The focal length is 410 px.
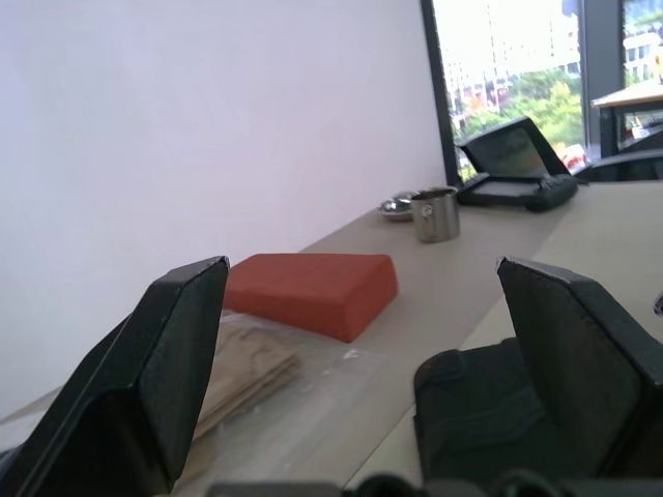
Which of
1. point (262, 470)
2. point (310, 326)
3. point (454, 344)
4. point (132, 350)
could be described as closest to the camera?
point (132, 350)

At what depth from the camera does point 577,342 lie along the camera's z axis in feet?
0.236

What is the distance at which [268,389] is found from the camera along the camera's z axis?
0.350 m

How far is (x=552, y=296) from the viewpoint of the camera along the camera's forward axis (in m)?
0.080

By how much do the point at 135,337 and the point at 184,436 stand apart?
23 mm

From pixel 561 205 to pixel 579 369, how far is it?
25.51 inches

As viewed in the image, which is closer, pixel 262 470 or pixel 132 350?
pixel 132 350

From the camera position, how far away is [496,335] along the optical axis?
0.355m

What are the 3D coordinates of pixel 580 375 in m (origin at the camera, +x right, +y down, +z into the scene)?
(0.044, 0.022, 0.071)

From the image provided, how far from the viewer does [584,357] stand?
0.070 metres

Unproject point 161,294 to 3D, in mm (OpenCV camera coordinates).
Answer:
(-30, 8, 73)

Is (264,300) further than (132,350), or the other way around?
(264,300)

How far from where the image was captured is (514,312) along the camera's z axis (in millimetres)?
98

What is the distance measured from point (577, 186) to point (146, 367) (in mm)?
758

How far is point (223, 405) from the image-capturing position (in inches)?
12.88

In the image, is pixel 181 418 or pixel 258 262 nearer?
pixel 181 418

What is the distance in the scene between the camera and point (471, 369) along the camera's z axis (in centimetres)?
29.2

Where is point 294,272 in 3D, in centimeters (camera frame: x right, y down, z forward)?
(-4.3, 2.7, 48.3)

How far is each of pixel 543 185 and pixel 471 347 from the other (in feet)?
1.417

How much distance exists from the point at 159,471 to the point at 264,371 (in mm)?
302

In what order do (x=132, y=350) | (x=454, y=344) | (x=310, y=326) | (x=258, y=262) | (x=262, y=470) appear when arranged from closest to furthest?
(x=132, y=350) < (x=262, y=470) < (x=454, y=344) < (x=310, y=326) < (x=258, y=262)

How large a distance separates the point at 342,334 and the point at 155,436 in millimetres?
354

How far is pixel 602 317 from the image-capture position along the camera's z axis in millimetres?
68
